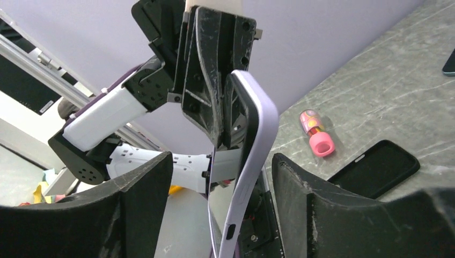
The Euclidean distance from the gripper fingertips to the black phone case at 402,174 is 12.3 inches.
